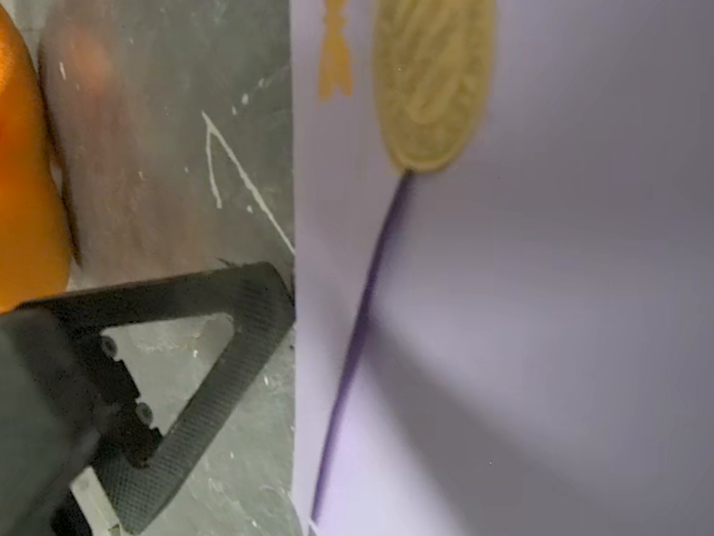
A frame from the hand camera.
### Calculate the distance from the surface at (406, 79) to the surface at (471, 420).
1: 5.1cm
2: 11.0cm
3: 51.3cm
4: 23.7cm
1

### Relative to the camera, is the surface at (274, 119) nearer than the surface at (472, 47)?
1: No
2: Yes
1

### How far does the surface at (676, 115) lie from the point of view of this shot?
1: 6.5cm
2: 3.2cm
1

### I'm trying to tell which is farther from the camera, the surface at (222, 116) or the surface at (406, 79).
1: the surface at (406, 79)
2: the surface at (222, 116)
2

